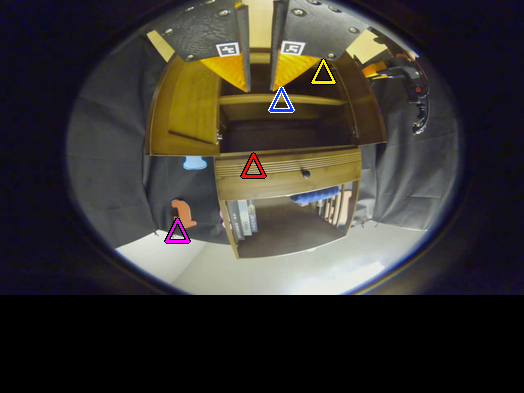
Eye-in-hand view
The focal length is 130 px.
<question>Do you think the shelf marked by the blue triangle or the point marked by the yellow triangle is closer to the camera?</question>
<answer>The shelf marked by the blue triangle.</answer>
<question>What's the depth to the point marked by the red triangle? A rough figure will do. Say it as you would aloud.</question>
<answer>Fifteen inches.</answer>
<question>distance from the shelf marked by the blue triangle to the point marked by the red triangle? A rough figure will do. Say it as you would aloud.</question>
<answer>Eleven inches.</answer>
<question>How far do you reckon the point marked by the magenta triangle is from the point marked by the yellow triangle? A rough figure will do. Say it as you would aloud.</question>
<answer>Sixty-six inches.</answer>
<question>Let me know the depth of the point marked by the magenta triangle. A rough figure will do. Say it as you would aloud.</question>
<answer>Twenty-nine inches.</answer>
